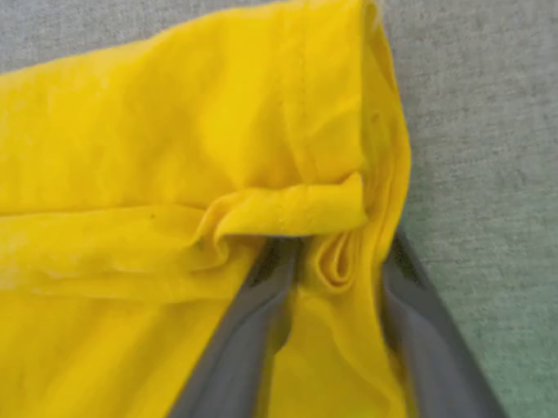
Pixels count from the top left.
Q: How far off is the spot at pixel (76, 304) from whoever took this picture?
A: 4.4 inches.
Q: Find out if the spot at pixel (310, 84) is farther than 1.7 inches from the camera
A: Yes.
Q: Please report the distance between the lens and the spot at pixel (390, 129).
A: 3.5 inches.
